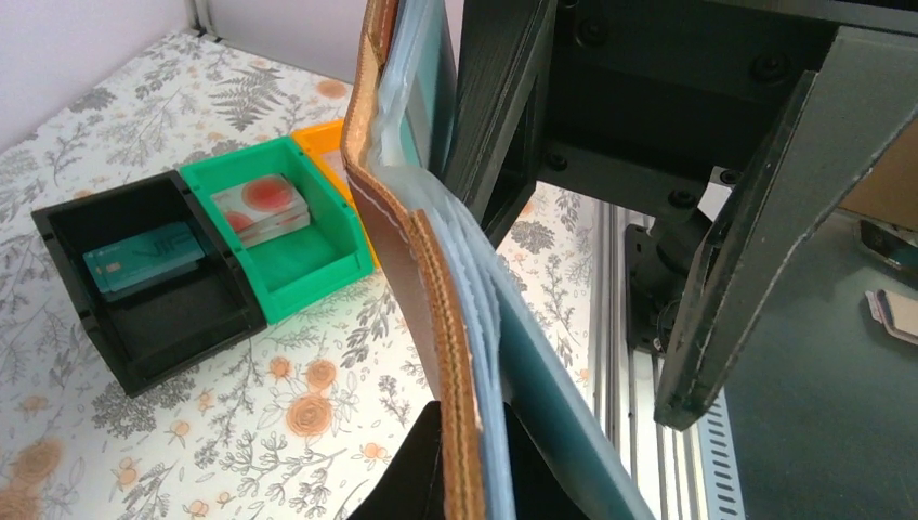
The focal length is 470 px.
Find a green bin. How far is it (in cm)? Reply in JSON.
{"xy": [314, 287], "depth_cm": 46.5}
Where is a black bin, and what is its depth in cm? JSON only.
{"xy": [173, 347], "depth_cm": 39.5}
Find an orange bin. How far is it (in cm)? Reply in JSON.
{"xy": [324, 139], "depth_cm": 55.3}
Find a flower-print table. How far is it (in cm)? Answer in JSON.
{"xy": [272, 432], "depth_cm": 41.1}
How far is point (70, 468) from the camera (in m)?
0.365
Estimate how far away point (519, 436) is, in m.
0.075
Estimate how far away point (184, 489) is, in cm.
37.2
